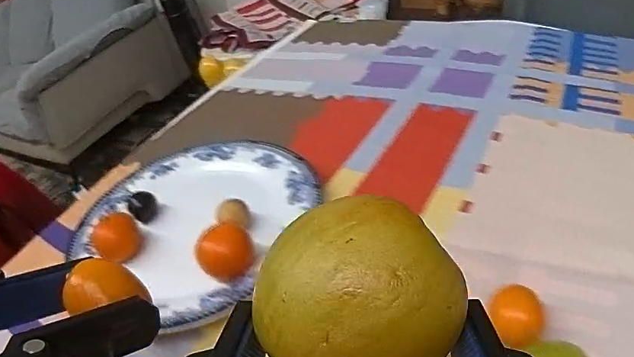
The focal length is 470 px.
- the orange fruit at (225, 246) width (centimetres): 4
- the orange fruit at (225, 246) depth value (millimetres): 293
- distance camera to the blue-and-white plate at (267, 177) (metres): 0.39
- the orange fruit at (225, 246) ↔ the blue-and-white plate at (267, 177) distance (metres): 0.11
